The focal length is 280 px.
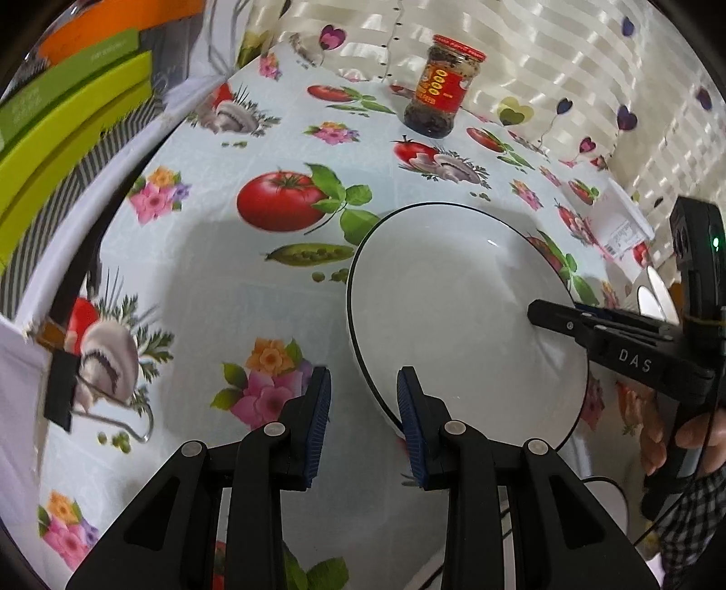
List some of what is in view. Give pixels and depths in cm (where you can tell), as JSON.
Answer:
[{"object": "vegetable-print tablecloth", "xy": [227, 281], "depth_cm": 14.9}, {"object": "white plate", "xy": [453, 308], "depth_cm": 17.1}, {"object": "black binder clip", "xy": [61, 390]}]

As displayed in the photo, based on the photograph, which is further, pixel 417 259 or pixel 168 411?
pixel 417 259

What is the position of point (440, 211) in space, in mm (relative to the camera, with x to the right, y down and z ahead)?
(55, -65, 181)

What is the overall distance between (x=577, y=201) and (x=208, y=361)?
0.558 metres

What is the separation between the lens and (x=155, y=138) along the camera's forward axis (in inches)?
8.70

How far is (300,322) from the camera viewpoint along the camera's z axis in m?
0.149

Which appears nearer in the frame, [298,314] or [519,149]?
[298,314]

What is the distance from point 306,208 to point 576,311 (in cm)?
19.5

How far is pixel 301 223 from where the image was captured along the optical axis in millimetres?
181

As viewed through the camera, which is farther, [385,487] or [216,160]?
[216,160]

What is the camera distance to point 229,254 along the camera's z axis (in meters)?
0.158

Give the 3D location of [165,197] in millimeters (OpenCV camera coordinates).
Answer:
(-151, -83, 164)

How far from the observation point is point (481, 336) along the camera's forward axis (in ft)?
0.549

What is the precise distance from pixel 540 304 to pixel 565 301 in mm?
31

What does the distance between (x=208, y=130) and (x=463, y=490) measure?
0.307m

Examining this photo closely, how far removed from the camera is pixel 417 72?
338 millimetres

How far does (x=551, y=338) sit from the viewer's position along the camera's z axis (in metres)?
0.165

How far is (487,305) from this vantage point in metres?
0.178
